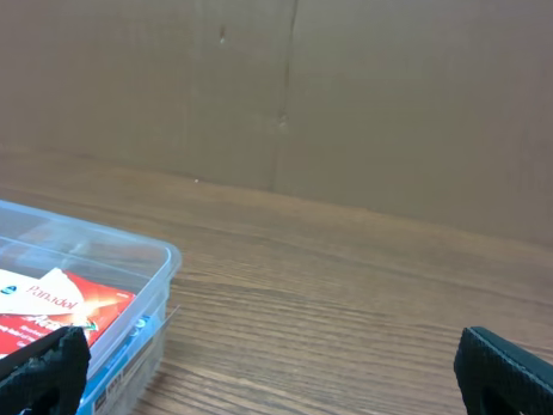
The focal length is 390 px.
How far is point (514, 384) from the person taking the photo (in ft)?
0.240

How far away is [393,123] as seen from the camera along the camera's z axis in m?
0.561

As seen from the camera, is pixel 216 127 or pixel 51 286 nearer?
pixel 51 286

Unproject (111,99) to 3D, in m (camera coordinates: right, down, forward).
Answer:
(-0.270, -0.176, 0.625)

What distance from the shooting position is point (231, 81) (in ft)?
1.896

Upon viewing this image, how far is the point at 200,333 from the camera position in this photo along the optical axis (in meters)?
0.344

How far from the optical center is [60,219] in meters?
0.299

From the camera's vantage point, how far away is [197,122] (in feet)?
2.016

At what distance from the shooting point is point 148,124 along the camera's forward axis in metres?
0.633

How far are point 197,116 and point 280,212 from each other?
0.202 metres

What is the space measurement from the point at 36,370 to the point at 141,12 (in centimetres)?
59.7

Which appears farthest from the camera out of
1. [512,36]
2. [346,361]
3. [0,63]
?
[0,63]

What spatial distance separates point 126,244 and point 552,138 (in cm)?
55.8

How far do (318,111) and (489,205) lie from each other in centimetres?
29.1

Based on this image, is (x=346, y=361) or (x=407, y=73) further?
(x=407, y=73)

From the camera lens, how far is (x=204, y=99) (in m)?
0.597

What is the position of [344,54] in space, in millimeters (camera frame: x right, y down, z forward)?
(93, -211, 534)

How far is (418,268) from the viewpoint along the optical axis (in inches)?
19.26

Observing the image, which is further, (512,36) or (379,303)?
(512,36)

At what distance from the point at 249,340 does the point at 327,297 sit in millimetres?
108

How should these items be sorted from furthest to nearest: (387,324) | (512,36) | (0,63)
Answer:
1. (0,63)
2. (512,36)
3. (387,324)

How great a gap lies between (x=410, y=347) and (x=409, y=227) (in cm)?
25.8

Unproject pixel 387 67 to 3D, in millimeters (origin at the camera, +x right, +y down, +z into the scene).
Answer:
(151, -191, 531)
